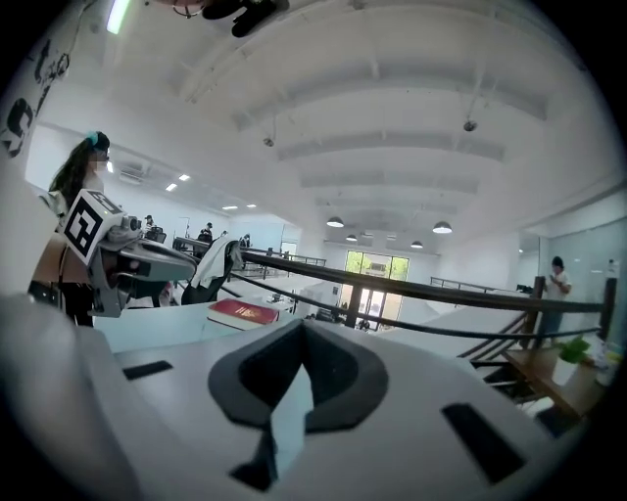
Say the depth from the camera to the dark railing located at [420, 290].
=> Around 66 centimeters.
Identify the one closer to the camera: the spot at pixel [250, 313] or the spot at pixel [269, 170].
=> The spot at pixel [250, 313] sits closer.
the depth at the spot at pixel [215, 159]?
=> I'd estimate 237 centimeters.
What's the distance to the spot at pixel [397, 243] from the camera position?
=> Looks like 504 centimeters.
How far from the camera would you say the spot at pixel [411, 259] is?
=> 474 centimeters or so.
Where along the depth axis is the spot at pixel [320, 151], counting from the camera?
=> Somewhere near 326 centimeters.
